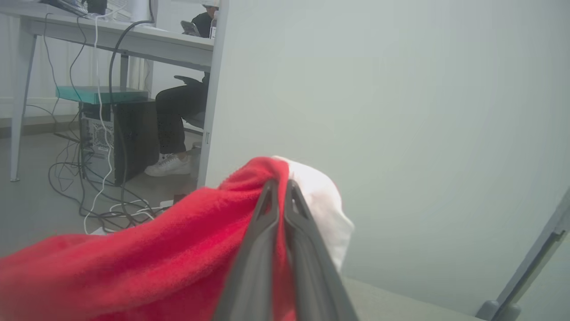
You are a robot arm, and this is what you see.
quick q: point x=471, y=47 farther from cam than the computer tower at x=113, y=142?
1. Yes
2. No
2
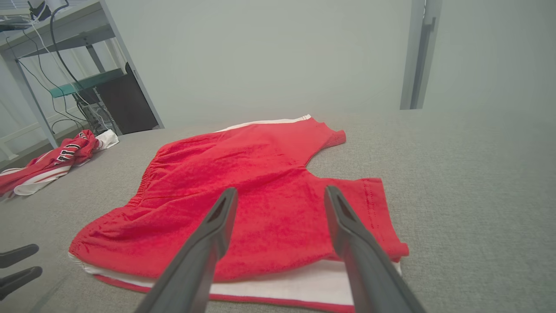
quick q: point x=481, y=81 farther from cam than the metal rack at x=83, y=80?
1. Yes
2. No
2
